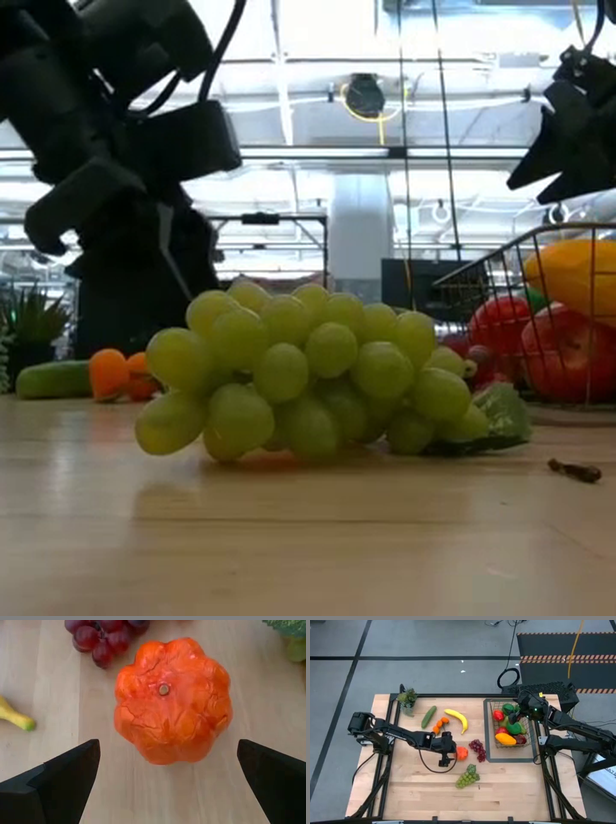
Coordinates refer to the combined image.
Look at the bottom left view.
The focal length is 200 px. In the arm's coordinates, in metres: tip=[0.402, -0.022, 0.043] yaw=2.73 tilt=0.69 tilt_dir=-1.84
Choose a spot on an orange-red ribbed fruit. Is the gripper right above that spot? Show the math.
Orange-red ribbed fruit: pixel (172, 699)
Spot straight below the gripper: (168, 750)
Offset right in the picture ≈ 0.003 m
Offset up in the picture ≈ 0.025 m
Picture right, in the arm's axes = (cos(yaw), sin(yaw)) = (cos(2.73), sin(2.73)) = (-0.916, 0.400)
Picture up, in the arm's axes = (-sin(yaw), cos(yaw)) = (-0.400, -0.916)
Move = offset right · picture right + offset up · picture up = 0.003 · (-0.916, 0.400) + 0.025 · (-0.400, -0.916) = (-0.013, -0.022) m
Target = tip + move = (0.402, -0.022) + (-0.013, -0.022) = (0.389, -0.044) m
Distance to move = √((-0.013)² + (-0.022)²) = 0.026 m
Lined up (within 0.02 m)? 0.026 ≥ 0.02, so no
